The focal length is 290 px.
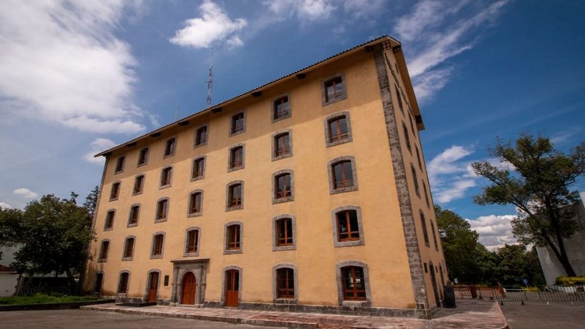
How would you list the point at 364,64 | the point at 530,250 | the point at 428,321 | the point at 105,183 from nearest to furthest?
the point at 428,321 < the point at 364,64 < the point at 105,183 < the point at 530,250

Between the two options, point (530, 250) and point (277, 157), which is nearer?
point (277, 157)

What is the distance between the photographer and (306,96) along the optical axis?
59.3ft

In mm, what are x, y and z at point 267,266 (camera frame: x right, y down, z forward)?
(-1403, 5570, 15876)

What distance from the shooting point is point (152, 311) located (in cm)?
1597

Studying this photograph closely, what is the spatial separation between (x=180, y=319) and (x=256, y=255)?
4825 millimetres

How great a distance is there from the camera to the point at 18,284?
23856mm

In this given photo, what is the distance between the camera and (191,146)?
875 inches

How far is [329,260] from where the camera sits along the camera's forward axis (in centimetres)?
1421

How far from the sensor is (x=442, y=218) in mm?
42265

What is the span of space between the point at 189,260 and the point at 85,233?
1081 centimetres

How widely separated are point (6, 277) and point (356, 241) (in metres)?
30.1

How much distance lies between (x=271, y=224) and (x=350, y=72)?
972 cm

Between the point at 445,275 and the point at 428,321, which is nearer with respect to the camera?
the point at 428,321

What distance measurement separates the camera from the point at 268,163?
1787 centimetres

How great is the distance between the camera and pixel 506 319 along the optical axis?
12536mm

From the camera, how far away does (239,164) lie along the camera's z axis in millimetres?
19277

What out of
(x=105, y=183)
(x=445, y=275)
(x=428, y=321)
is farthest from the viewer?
(x=105, y=183)

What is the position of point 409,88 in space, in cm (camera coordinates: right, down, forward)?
(897, -586, 2315)

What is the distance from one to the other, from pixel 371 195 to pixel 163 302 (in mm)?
15150

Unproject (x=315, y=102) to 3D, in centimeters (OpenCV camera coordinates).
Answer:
(133, -372, 1761)

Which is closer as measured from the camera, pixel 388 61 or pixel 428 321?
pixel 428 321

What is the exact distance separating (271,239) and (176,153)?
456 inches
